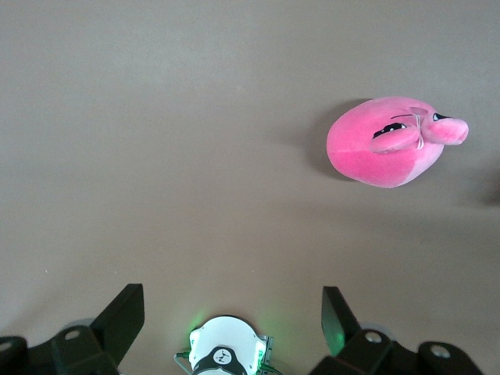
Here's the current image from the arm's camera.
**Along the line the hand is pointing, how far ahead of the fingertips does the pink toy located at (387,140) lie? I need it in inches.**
9

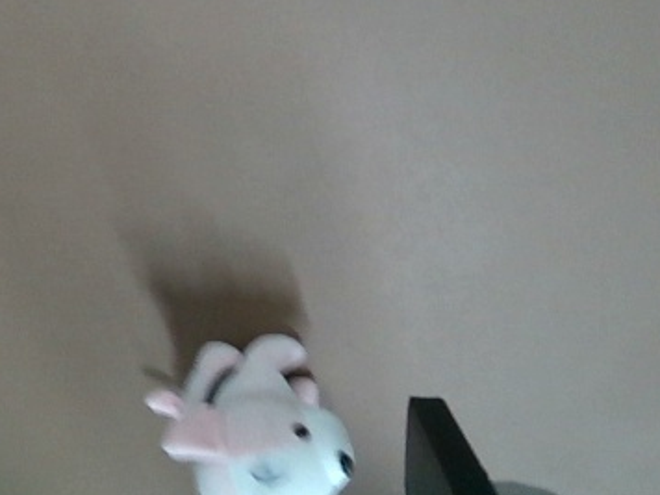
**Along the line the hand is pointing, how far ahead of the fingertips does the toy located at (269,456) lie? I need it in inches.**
12

